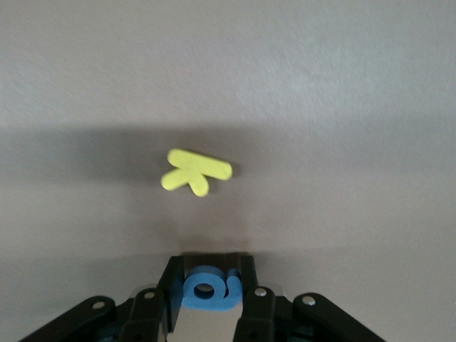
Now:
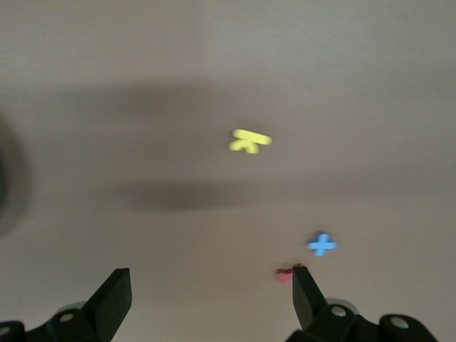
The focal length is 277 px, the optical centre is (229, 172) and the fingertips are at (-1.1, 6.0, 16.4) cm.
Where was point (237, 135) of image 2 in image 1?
[175, 161]
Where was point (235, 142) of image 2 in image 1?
[171, 175]
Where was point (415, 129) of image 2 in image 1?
out of view
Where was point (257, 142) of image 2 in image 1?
[209, 174]
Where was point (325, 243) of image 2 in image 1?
out of view
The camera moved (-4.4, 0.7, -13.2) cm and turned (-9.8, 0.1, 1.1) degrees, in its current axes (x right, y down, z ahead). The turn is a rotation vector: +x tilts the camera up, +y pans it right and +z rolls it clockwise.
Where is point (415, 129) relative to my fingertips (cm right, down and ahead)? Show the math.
In image 1: out of view, so can't triangulate
Depth by eye ≈ 27.5 cm
Right of the camera ≈ 18.7 cm
Down from the camera ≈ -4.3 cm
Offset = (right, down, depth) - fingertips = (18.7, -4.3, 27.5) - (-1.1, 6.0, 16.4) = (19.8, -10.3, 11.1) cm
Between the fingers? no
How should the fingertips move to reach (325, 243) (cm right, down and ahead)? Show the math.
In image 1: out of view, so can't triangulate
Depth by eye ≈ 31.4 cm
Right of the camera ≈ 10.9 cm
Down from the camera ≈ 8.2 cm
Offset = (right, down, depth) - fingertips = (10.9, 8.2, 31.4) - (-1.1, 6.0, 16.4) = (12.0, 2.2, 15.0) cm
Between the fingers? no
